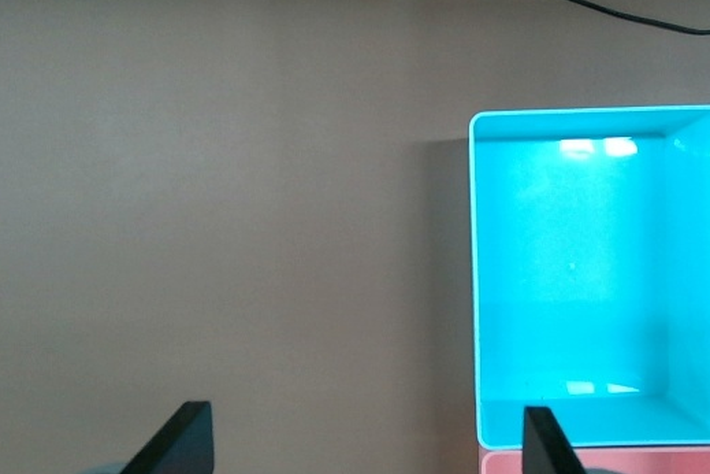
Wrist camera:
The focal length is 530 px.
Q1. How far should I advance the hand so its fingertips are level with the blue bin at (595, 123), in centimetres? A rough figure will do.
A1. 38 centimetres ahead.

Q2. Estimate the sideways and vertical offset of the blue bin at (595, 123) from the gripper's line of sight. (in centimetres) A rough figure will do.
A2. You'd go 20 centimetres right and 12 centimetres up.

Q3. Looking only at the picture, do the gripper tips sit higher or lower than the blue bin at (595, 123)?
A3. The gripper tips are lower in the picture.

